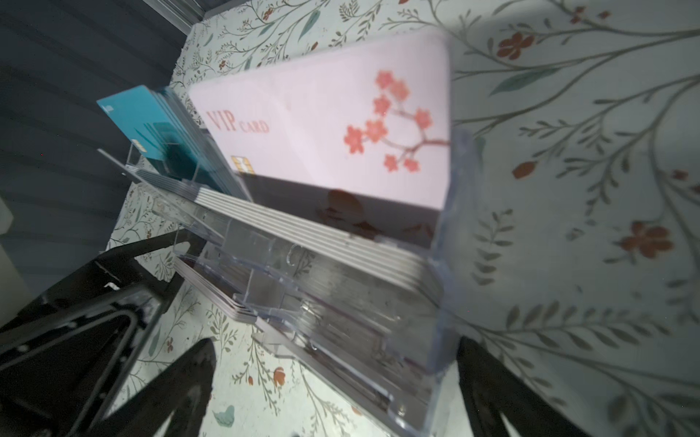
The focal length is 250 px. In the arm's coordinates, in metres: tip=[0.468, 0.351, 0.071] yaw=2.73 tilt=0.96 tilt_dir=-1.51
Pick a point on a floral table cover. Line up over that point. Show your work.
Floral table cover: at (577, 78)
Spot straight below the gripper: (388, 338)
Gap right in the picture ≈ 0.107 m
Gap up in the picture ≈ 0.111 m
Picture right, in the arm's axes = (cos(yaw), sin(yaw)) = (cos(2.73), sin(2.73)) = (-0.916, 0.400)
Picture up, in the arm's axes = (-sin(yaw), cos(yaw)) = (-0.400, -0.916)
Move = gap right × picture right + gap up × picture up = 0.107 × (-0.916, 0.400) + 0.111 × (-0.400, -0.916) = (-0.142, -0.059) m
Target = tip + move = (0.468, 0.351) + (-0.142, -0.059) = (0.326, 0.292) m
Length of the move = √((-0.142)² + (-0.059)²) = 0.154 m
Lined up to begin with (within 0.02 m)? 0.154 ≥ 0.02, so no
